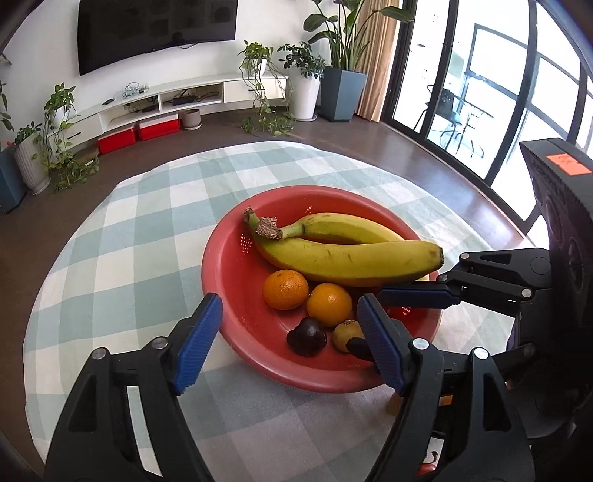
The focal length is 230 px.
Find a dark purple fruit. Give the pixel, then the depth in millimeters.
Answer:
(307, 336), 160 millimeters

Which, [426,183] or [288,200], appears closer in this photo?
[288,200]

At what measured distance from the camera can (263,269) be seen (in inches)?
8.60

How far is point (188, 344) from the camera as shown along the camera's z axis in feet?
0.237

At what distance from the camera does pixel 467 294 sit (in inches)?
4.33

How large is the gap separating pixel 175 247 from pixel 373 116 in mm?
2589

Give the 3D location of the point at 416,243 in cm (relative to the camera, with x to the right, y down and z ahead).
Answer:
(9.0, 0.4, 14.6)

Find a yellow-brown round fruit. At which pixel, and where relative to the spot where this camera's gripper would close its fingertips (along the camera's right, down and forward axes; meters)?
[346,333], offset (0.044, 0.039, 0.031)

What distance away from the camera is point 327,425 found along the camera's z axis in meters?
0.129

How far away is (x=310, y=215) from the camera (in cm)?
24.1

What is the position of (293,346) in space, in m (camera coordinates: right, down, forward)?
(0.003, 0.084, 0.163)

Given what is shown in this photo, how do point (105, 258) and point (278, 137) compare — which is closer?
point (105, 258)

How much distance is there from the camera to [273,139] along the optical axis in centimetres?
155.4

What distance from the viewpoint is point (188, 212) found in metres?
0.275

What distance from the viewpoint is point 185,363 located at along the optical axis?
0.066 meters

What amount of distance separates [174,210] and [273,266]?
16.0 centimetres

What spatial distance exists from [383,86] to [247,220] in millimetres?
2564

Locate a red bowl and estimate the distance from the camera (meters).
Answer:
(230, 274), 0.173 meters

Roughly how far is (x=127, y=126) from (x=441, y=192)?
2.472m

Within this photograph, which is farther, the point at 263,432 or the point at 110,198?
the point at 110,198

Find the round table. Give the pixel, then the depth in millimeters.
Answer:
(111, 241), 224 millimeters
